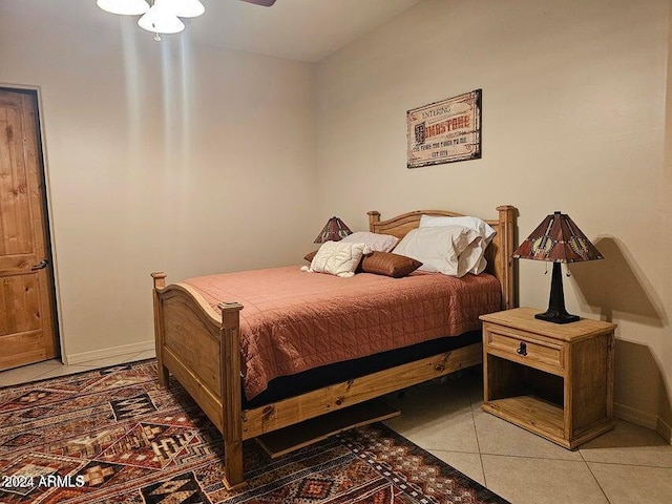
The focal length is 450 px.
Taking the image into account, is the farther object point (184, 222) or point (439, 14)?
point (184, 222)

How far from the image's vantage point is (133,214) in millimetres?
3992

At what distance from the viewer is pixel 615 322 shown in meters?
2.51

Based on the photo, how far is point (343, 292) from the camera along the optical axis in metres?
2.49

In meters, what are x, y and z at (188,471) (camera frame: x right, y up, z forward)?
(-0.70, -1.04, 2.12)

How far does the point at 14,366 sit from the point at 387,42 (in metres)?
4.20

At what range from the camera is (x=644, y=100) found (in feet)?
7.60

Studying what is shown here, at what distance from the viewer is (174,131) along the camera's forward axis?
413 cm

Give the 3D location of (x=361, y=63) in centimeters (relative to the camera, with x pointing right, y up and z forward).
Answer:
(25, 180, 424)

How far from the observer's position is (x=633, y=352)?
2.45m

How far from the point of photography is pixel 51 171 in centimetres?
361

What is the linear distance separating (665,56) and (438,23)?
5.48ft

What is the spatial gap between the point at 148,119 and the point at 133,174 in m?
0.52

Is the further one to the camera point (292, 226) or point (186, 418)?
point (292, 226)

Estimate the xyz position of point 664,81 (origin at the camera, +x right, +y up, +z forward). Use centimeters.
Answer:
(164, 86, 223)

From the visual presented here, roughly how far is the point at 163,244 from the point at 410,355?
265 cm

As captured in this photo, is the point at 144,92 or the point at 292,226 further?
the point at 292,226

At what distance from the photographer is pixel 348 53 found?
14.5ft

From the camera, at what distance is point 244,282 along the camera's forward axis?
117 inches

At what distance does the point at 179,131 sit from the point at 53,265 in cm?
159

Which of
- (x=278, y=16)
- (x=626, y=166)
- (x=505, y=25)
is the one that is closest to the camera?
(x=626, y=166)

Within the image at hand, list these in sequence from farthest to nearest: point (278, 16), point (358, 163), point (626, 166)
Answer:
point (358, 163) → point (278, 16) → point (626, 166)

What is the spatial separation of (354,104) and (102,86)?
225 cm
